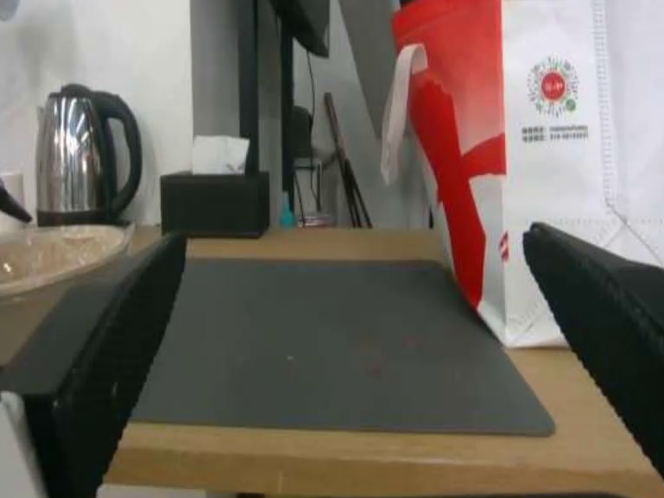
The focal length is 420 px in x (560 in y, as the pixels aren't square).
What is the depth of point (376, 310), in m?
0.49
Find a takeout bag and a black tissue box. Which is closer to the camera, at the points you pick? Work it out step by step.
Takeout bag: at (565, 91), depth ≈ 39.0 cm
Black tissue box: at (202, 205), depth ≈ 83.0 cm
Depths: 39.0 < 83.0
Closer: takeout bag
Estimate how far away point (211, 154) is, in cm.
88.0
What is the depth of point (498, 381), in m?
0.34
